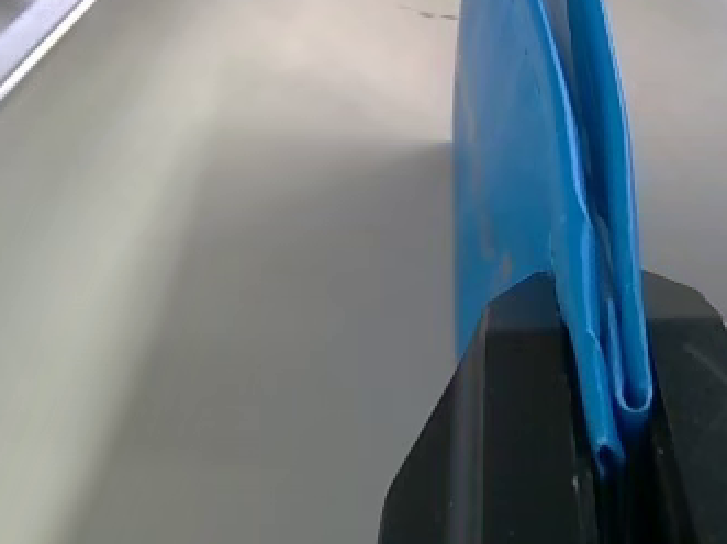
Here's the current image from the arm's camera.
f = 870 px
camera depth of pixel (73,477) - 16 cm.
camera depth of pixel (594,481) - 7 cm.
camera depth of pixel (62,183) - 22 cm.
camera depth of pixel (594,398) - 7 cm.
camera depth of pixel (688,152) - 26 cm.
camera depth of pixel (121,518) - 15 cm.
